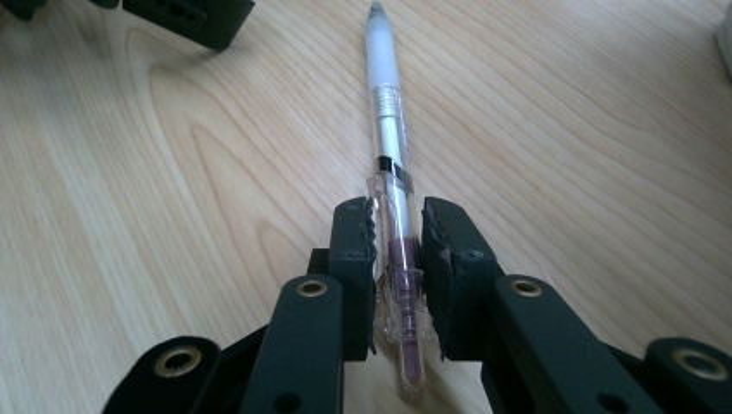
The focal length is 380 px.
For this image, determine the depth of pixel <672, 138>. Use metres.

Approx. 0.133 m.

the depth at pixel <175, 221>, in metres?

Approx. 0.118 m.

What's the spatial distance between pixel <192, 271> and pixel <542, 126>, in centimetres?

Approx. 12.8 cm.

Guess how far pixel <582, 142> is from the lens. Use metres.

Approx. 0.133 m.

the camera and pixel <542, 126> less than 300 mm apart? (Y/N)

Y.

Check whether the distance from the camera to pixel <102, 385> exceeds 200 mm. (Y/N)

N.

